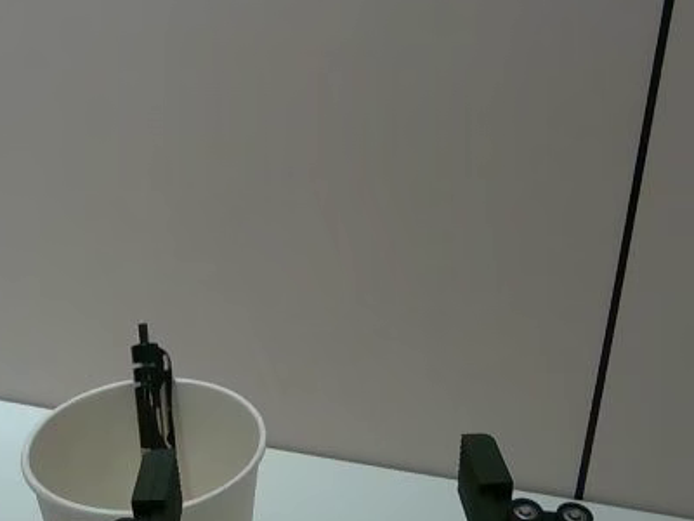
Depth reading at pixel 597,320?

About 35.7 centimeters

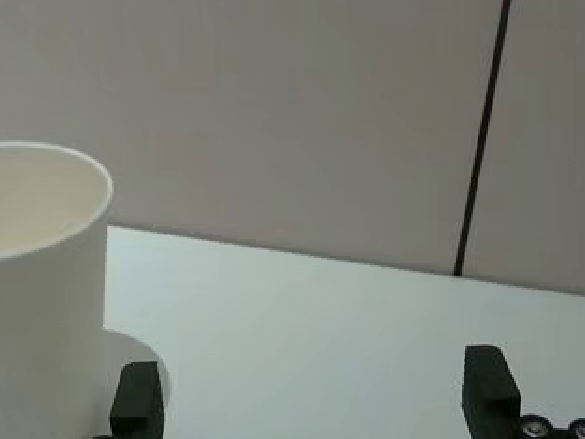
Depth reading at pixel 419,329?

About 39.0 centimeters

